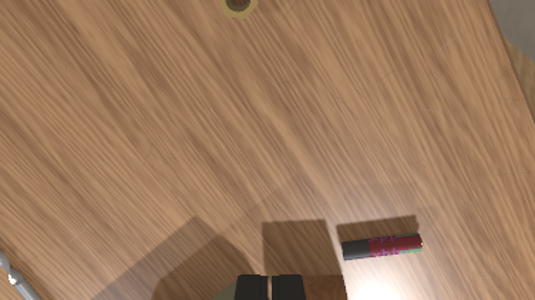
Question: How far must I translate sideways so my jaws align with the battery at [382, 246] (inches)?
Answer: 2.4 inches right

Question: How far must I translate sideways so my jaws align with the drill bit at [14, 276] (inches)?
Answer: 5.7 inches left

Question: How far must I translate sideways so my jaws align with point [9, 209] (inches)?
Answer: 5.6 inches left

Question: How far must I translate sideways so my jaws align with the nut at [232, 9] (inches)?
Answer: 0.6 inches left

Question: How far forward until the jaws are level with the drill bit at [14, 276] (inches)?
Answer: 4.8 inches

